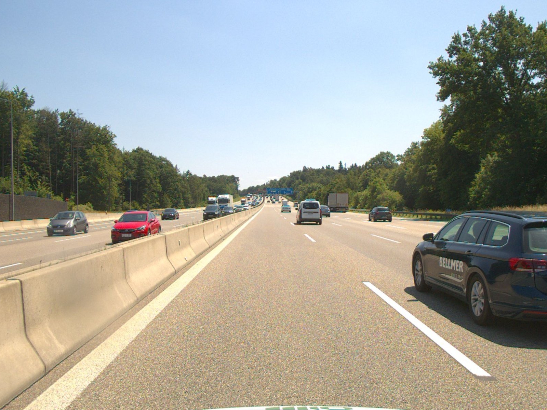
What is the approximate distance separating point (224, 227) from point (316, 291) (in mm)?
18154

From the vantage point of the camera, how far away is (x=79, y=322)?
598 cm

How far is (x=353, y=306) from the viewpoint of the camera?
27.2 ft

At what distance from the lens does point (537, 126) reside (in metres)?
62.2

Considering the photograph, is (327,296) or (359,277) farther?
(359,277)

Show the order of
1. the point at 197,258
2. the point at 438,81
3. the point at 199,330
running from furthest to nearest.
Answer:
the point at 438,81, the point at 197,258, the point at 199,330

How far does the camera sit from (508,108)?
6542 cm

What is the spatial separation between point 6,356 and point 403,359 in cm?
360

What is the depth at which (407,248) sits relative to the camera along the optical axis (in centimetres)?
1910

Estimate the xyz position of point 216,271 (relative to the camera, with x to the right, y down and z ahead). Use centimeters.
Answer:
(-125, 140, 1224)

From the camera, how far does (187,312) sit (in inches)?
304

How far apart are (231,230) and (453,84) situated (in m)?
48.3

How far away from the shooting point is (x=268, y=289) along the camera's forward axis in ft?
32.3

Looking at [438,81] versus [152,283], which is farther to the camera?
[438,81]

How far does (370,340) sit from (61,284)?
3.39 m

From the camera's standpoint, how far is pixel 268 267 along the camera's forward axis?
13.3m

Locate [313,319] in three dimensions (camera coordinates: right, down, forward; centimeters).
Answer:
(53, 145, 733)

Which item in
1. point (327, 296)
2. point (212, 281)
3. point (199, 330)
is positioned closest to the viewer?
point (199, 330)

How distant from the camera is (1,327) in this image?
14.4ft

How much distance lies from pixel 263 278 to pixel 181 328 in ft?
15.1

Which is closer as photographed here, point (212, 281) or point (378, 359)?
point (378, 359)

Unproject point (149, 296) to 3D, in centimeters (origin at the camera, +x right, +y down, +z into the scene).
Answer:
(-200, 141, 892)

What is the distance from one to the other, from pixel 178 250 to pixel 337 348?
26.3ft
